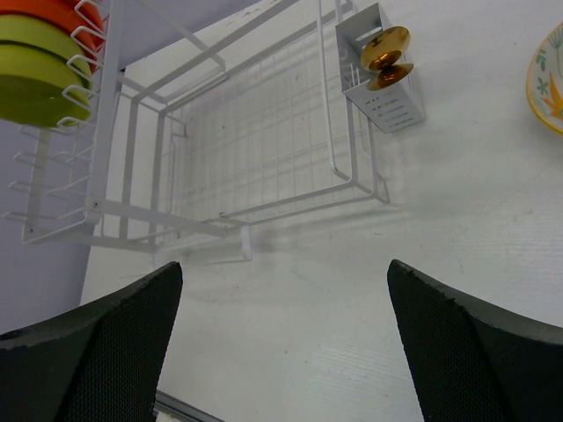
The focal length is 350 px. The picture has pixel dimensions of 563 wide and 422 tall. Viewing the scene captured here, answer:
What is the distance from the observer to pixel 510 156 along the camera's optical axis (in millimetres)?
345

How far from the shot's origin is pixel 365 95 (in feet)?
1.102

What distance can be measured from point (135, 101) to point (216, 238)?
284 mm

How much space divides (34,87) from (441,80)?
0.442 metres

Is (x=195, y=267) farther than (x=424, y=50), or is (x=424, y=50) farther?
(x=195, y=267)

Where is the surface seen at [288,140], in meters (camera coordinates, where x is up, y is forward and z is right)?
(0.113, 0.514, -0.001)

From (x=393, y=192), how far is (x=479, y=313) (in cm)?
33.4

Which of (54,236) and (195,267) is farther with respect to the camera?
(195,267)

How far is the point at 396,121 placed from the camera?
0.390m

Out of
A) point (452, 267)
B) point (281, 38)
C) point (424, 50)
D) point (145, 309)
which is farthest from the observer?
point (281, 38)

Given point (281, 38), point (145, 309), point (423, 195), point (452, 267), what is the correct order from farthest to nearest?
point (281, 38) > point (423, 195) > point (452, 267) > point (145, 309)

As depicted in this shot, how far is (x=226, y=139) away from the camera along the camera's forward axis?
0.593m

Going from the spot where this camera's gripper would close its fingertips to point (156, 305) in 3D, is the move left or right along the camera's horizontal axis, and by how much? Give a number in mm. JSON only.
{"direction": "left", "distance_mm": 44}

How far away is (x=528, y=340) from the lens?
62 millimetres

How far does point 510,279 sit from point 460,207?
0.084 meters

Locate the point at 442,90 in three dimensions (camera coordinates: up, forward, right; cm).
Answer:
(14.6, 39.7, 17.7)

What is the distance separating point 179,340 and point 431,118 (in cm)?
49.6

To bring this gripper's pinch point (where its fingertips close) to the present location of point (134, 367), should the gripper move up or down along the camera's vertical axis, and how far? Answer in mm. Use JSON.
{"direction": "down", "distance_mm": 26}

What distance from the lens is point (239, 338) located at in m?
0.494

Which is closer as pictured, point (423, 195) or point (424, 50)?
point (423, 195)

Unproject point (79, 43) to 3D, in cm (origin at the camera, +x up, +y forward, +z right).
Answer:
(19.0, 37.5, -22.9)

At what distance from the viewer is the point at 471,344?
8.2 centimetres

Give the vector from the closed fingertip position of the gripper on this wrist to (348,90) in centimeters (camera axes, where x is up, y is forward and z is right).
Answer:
(13.7, 17.9, 5.9)

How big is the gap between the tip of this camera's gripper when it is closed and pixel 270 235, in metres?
0.351

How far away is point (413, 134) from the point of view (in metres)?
0.406

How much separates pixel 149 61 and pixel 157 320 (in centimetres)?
86.2

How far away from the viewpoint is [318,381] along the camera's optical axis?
1.360ft
